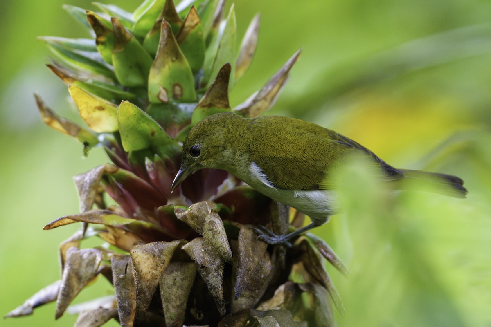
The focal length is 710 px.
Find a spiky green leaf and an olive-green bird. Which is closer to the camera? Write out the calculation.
Spiky green leaf: at (170, 72), depth ≈ 22.9 cm
Olive-green bird: at (287, 164), depth ≈ 28.4 cm
Depths: 22.9 < 28.4
Closer: spiky green leaf
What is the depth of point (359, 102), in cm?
38.1
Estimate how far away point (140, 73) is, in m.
0.238
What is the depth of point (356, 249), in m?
0.146
